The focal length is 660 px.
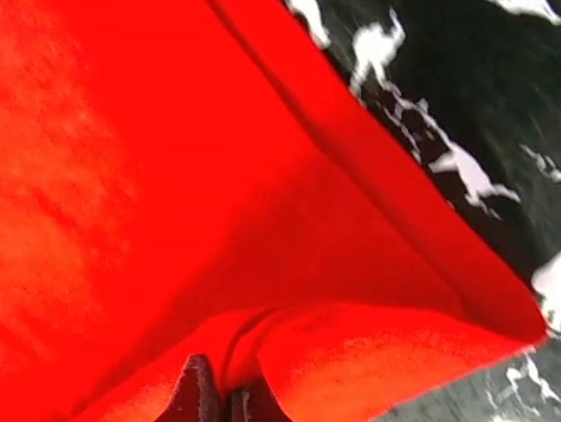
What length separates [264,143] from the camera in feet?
0.599

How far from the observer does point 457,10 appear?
157mm

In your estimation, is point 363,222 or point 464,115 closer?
point 464,115

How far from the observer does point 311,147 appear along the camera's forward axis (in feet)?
0.591

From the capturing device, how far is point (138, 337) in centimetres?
22.8

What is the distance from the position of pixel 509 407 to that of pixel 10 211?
0.173m

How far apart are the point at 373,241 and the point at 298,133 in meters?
0.038

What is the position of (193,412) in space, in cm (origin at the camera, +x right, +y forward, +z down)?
(-1.4, 10.4, 3.3)

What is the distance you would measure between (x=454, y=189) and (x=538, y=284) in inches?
1.44

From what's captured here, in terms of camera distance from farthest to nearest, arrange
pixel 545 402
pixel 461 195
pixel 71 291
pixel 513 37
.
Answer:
pixel 71 291 > pixel 545 402 > pixel 461 195 > pixel 513 37

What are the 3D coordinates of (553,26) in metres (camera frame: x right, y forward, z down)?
(0.059, 0.153, -0.040)

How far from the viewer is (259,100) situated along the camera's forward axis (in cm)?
17.7

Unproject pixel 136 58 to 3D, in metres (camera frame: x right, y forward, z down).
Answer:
(-0.039, 0.180, -0.041)

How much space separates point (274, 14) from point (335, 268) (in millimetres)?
73

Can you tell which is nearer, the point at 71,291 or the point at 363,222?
the point at 363,222

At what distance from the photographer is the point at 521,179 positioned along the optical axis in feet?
0.560

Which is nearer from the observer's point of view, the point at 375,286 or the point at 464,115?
the point at 464,115

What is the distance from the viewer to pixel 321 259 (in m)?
0.196

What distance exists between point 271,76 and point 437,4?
4.3 centimetres

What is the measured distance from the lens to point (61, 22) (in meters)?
0.180

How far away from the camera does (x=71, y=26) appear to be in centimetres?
18.0

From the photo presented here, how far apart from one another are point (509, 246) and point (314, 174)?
0.182 ft

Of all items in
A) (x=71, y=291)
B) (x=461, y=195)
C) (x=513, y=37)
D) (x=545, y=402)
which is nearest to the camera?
(x=513, y=37)
